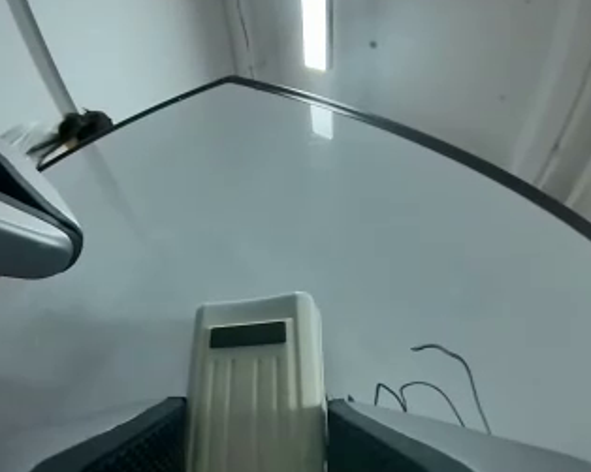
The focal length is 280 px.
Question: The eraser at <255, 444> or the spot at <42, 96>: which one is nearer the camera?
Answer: eraser at <255, 444>

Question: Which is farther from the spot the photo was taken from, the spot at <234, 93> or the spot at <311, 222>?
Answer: spot at <234, 93>

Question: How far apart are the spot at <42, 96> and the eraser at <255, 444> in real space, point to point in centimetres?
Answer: 290.2

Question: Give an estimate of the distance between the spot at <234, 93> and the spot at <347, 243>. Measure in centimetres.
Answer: 32.1

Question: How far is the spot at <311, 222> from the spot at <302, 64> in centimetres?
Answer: 252.3

